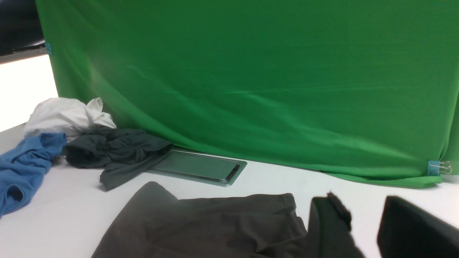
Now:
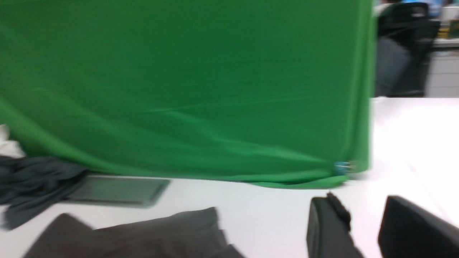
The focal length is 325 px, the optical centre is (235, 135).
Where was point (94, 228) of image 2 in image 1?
[177, 198]
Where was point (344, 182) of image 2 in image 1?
[437, 184]
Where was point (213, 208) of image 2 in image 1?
[289, 195]
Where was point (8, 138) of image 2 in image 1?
[101, 110]
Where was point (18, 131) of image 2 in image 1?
[111, 104]
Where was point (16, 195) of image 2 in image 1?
[111, 161]
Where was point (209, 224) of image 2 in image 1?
[284, 209]
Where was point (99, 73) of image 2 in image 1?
[189, 54]
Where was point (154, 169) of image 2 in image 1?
[232, 149]
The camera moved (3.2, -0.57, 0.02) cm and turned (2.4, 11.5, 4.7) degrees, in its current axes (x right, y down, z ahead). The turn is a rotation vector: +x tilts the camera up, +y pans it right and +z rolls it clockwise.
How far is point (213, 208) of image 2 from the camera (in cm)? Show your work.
Same point in image 1: (289, 195)
Lens distortion: small
With the camera's turn undone = (289, 195) rotated by (-2.4, -11.5, -4.7) degrees = (229, 206)
Shift in x = 229 − 213 = 16 px
Pixels from centre = 229 − 235 = -6 px
Depth = (focal length × move right − pixels from centre × move ahead) / shift = (325 × 3.2 − (-6) × 0.02) / 16 = (1040 − (-0.12)) / 16 = 1040.12 / 16 = 65.0 cm
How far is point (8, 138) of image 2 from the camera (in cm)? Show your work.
Same point in image 1: (101, 110)
Lens distortion: small
With the camera's turn undone = (101, 110) rotated by (-2.4, -11.5, -4.7) degrees = (16, 137)
Shift in x = 16 − 8 = 8 px, too small to triangulate
Depth by eye ≈ 83.4 cm
